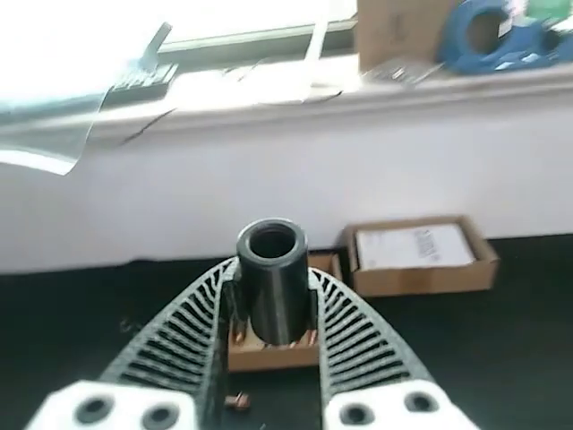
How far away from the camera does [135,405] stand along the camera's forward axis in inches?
2.92

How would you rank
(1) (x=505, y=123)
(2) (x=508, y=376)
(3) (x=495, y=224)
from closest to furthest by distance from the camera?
(2) (x=508, y=376)
(1) (x=505, y=123)
(3) (x=495, y=224)

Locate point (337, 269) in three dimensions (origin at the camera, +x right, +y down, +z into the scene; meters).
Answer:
(0.076, 0.083, 0.565)

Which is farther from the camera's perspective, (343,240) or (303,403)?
(343,240)

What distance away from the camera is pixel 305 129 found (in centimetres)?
55.8

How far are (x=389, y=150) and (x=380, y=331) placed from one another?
499mm

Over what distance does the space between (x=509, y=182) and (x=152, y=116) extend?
1.662 ft

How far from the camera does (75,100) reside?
54.9 centimetres

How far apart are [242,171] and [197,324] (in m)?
0.51

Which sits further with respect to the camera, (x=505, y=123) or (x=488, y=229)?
(x=488, y=229)

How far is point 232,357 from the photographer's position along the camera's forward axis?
468 millimetres

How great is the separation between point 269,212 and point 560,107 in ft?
1.37

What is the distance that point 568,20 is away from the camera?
460mm

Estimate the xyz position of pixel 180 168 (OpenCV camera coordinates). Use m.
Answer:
(-0.152, -0.060, 0.602)

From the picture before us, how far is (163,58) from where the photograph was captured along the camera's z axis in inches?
24.15

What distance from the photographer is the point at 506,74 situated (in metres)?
0.49

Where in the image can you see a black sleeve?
[270,255]

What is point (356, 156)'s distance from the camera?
22.71 inches
